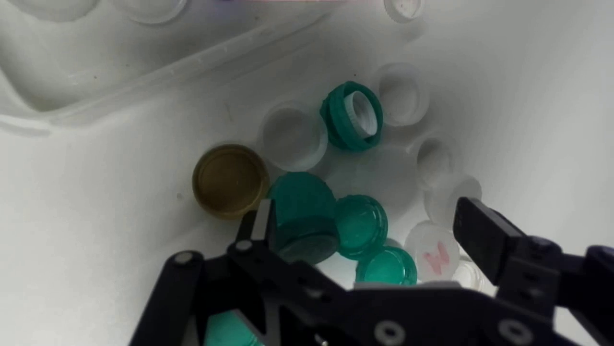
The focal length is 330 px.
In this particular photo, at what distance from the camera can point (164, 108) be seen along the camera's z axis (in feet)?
0.57

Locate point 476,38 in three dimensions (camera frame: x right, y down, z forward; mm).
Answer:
(131, -101, 247)

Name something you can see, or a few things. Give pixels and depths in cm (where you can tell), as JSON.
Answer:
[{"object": "brown-gold lid", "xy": [230, 182], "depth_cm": 18.0}, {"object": "clear plastic tub", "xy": [158, 77]}]

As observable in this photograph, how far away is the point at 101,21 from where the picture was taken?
6.41 inches

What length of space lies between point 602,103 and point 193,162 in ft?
1.18

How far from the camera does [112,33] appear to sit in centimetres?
16.5

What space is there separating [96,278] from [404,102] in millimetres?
208

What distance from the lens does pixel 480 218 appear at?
139 millimetres

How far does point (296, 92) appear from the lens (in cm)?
19.8

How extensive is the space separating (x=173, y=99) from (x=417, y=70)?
0.16 meters

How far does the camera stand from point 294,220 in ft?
0.55

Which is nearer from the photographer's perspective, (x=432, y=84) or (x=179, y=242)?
(x=179, y=242)

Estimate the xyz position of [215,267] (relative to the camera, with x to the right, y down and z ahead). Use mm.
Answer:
(-30, 33, 113)

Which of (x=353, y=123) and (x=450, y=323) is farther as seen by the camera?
(x=353, y=123)

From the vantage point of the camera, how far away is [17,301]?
0.500 feet

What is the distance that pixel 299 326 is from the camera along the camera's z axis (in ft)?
0.27

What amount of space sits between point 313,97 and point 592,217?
0.28m

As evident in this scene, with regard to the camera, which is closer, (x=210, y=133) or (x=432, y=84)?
(x=210, y=133)
